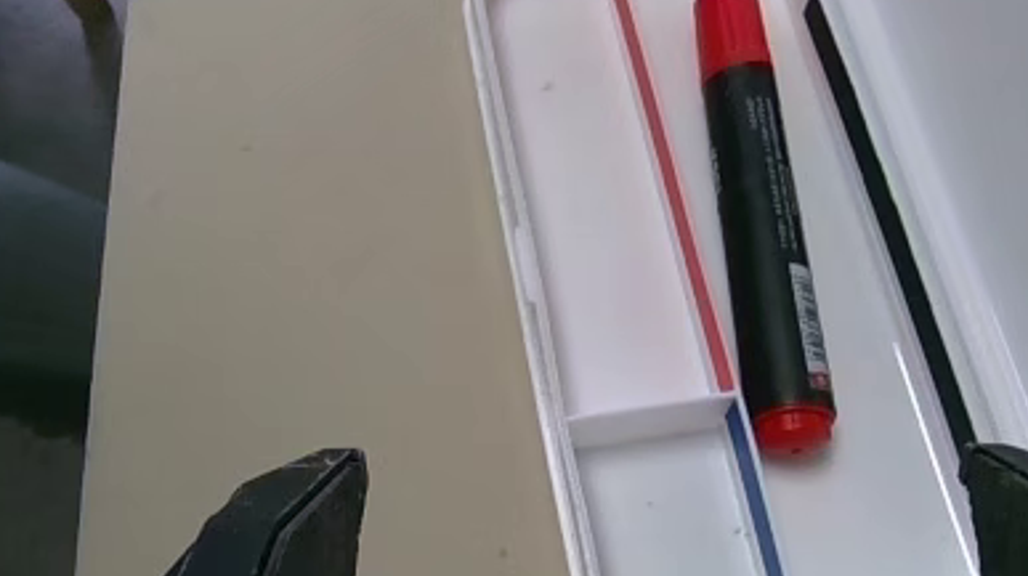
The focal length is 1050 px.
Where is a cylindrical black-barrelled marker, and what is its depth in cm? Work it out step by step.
Position in the image: (779, 335)
Edge pixels: (722, 220), (798, 209)
Apparent size = √((798 − 722)² + (220 − 209)²) = 77 px
Real size ≈ 1.7 cm
Depth = focal length × real size ÷ apparent size = 1050 × 1.7 ÷ 77 = 23.2 cm
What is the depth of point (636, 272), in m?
0.24
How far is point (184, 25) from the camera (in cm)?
26.1
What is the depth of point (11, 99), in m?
1.11
